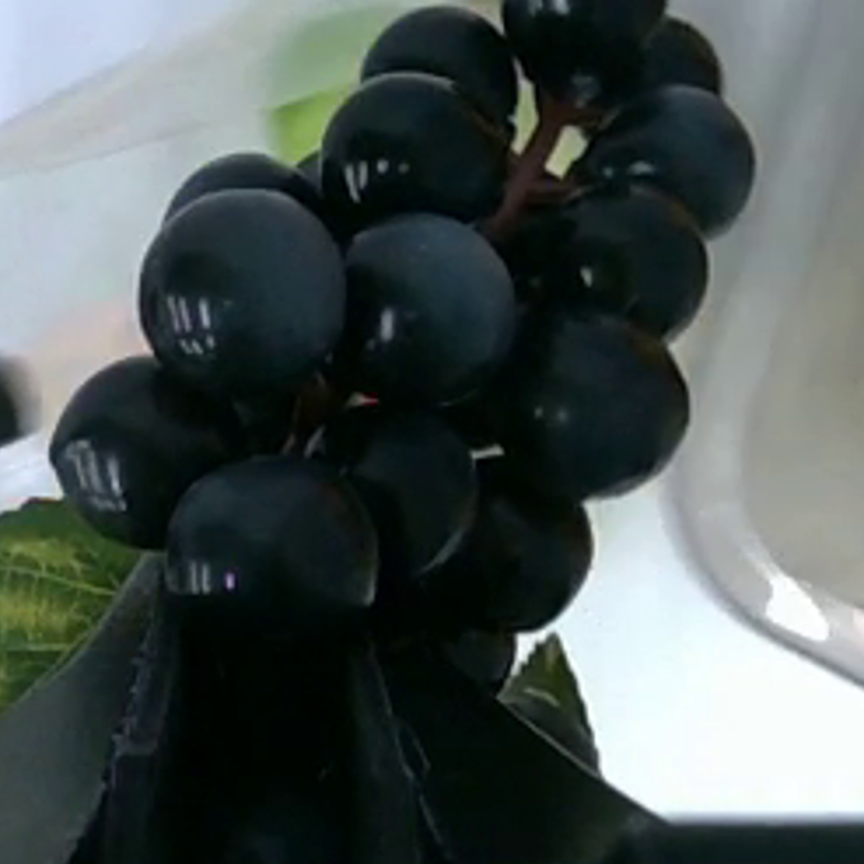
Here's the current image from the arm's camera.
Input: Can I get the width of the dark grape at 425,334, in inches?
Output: 0.7 in
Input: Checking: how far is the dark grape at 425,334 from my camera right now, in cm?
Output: 12.9 cm
